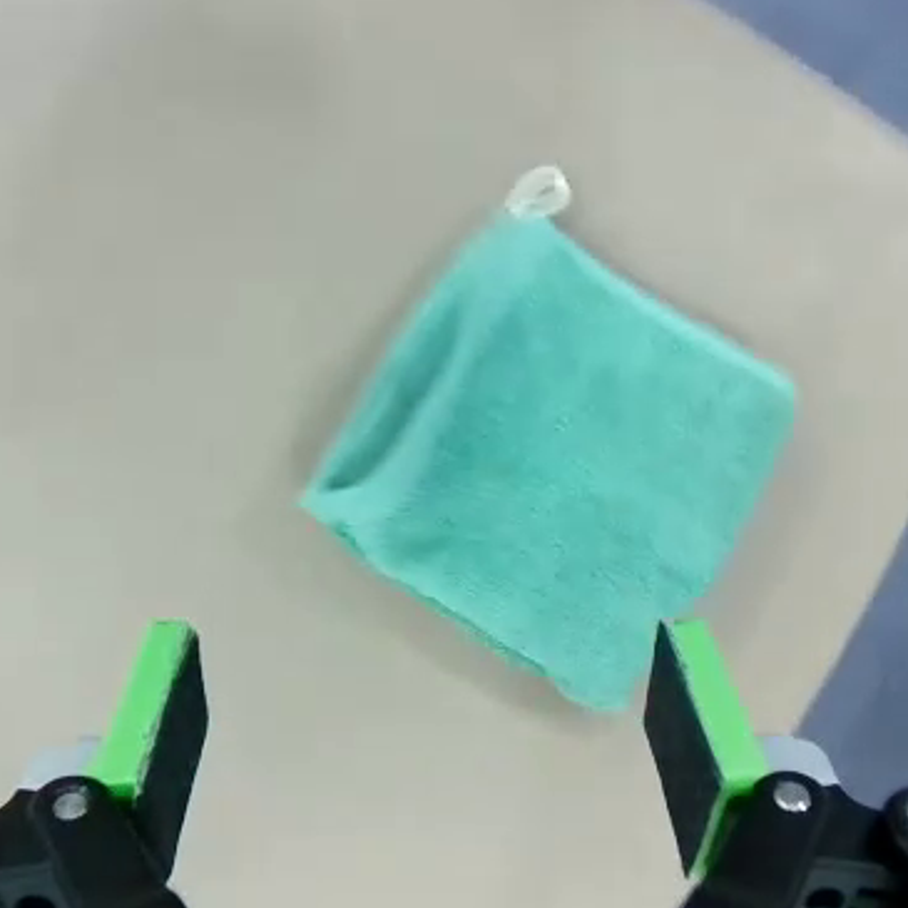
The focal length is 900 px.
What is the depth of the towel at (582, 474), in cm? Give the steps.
Actual size ≈ 17.7 cm
Opposite edges: (391, 346), (720, 566)
Size in the image = √((720 − 391)² + (566 − 346)²) = 396 px
Distance from the camera = focal length × actual size ÷ size in the image = 900 × 17.7 ÷ 396 = 40.2 cm
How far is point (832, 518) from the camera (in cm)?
42.6
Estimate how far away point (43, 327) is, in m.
0.421
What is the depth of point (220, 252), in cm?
42.3
